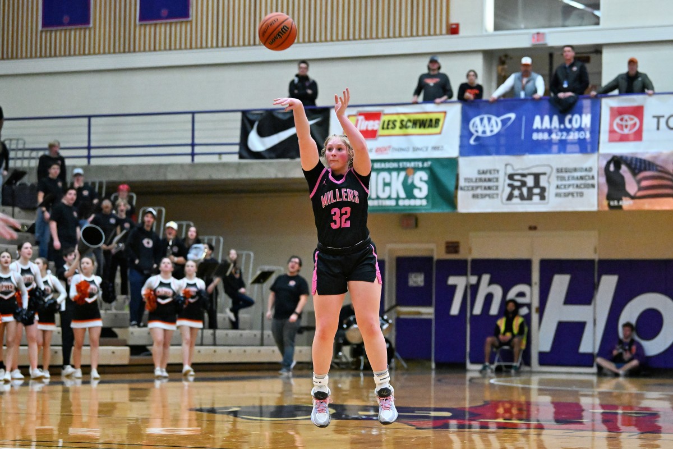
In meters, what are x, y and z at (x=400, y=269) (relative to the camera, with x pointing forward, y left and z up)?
(22.12, -1.49, -1.05)

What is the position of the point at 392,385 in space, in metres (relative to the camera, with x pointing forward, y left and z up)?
(13.90, -0.83, -2.37)

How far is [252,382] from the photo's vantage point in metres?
14.1

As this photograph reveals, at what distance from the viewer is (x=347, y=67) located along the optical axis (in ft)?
73.0

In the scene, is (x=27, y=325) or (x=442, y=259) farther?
(x=442, y=259)

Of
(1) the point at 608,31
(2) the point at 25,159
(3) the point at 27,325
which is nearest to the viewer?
(3) the point at 27,325

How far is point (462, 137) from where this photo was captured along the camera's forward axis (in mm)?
18531

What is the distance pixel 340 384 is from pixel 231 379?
202 centimetres

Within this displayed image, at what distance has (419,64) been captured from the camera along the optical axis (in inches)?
854

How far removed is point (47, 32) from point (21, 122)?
2.44m

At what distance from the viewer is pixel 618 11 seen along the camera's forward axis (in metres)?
20.3

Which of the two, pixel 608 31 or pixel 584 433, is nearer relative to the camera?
pixel 584 433

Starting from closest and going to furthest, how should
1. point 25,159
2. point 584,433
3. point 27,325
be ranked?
point 584,433, point 27,325, point 25,159

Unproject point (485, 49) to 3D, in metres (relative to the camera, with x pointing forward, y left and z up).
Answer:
(21.05, -3.33, 3.90)

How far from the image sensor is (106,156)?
75.0 feet

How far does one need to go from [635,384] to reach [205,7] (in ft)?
45.3

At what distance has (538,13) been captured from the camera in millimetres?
21141

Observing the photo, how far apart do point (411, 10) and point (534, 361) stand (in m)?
8.47

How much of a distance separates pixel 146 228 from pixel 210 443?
11.4 m

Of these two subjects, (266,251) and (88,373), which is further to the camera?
(266,251)

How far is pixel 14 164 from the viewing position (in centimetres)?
2259

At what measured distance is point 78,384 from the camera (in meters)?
12.5

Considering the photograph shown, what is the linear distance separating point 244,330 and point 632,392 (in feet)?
29.6
